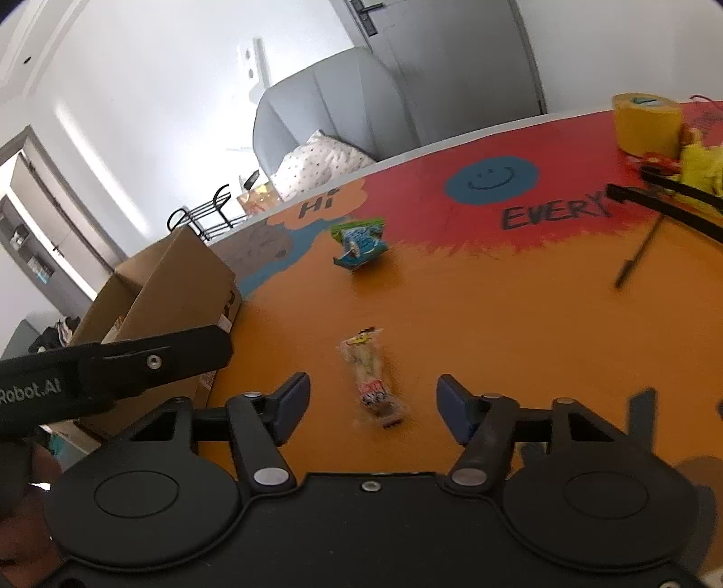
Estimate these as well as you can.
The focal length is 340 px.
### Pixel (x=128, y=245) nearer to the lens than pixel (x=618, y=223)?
no

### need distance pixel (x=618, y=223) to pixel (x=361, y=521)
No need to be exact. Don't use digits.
twenty-six centimetres

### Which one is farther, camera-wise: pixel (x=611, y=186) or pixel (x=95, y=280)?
pixel (x=95, y=280)

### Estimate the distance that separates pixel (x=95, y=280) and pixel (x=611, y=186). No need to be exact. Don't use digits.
three hundred sixty-three centimetres

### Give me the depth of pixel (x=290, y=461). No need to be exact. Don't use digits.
nineteen centimetres

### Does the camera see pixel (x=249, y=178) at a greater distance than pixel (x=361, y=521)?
yes

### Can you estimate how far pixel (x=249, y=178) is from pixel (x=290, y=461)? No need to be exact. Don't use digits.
one hundred ninety centimetres

